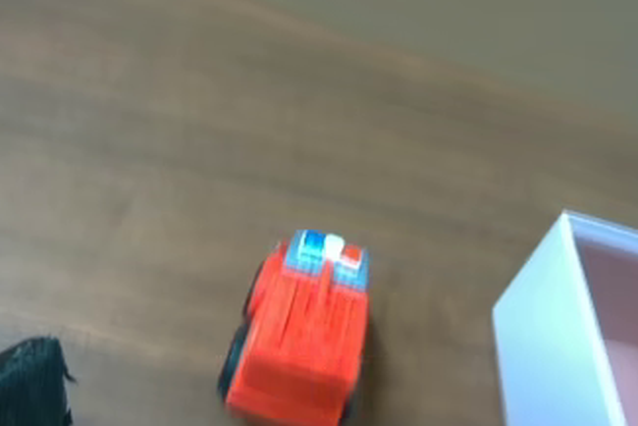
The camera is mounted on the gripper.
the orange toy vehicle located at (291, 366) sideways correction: Left 0.03 meters
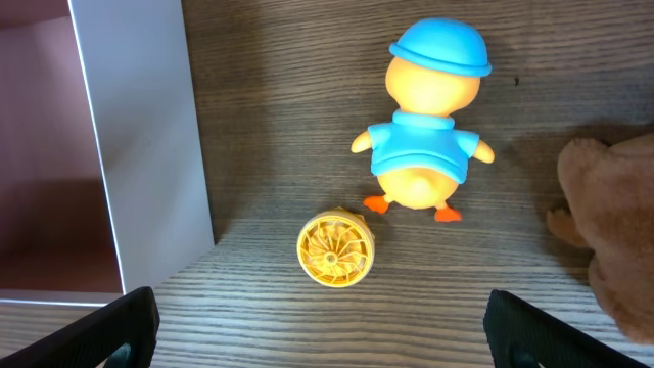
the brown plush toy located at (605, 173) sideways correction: Right 0.13 meters
